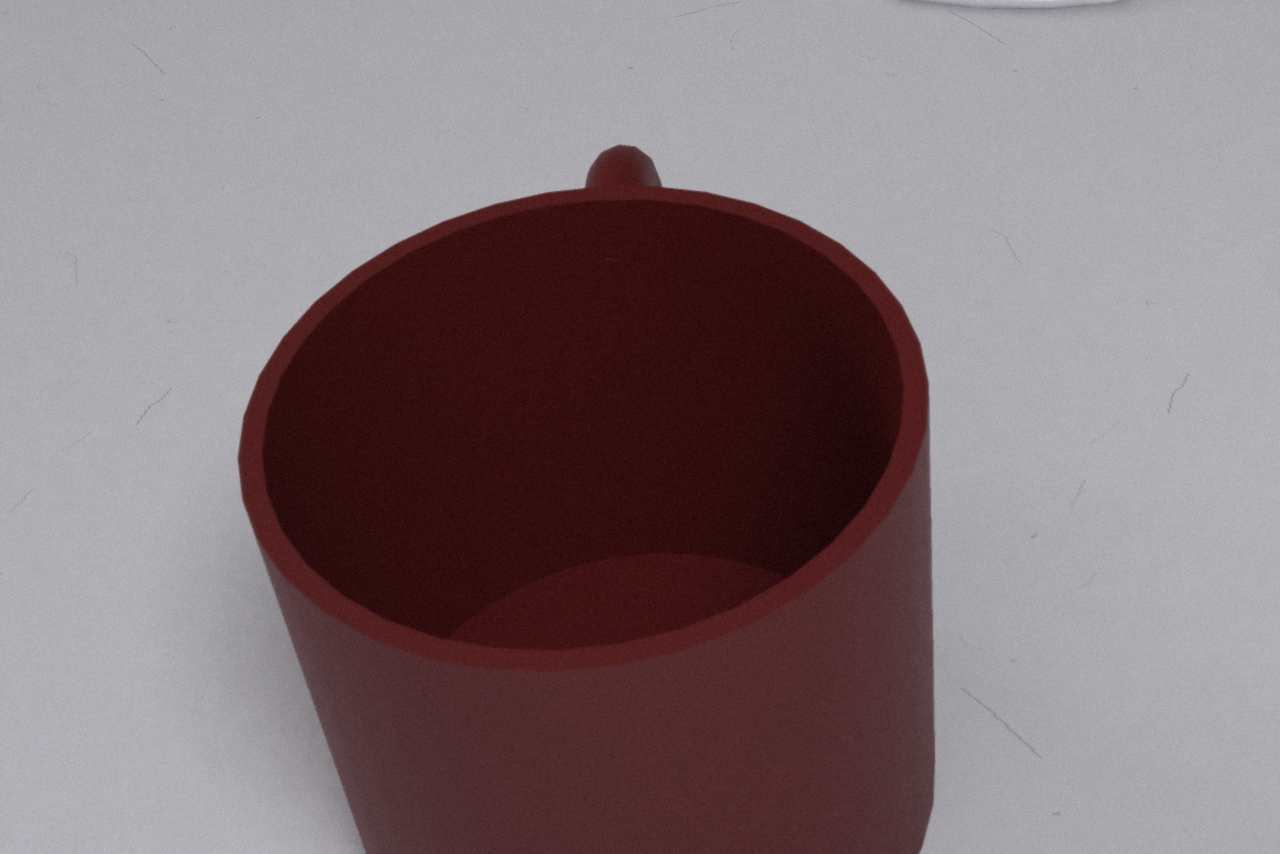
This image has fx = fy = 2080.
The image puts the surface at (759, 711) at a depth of 24 centimetres.
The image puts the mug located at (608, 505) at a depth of 33 centimetres.
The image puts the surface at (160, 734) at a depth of 32 centimetres.
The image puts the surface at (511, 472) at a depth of 32 centimetres.
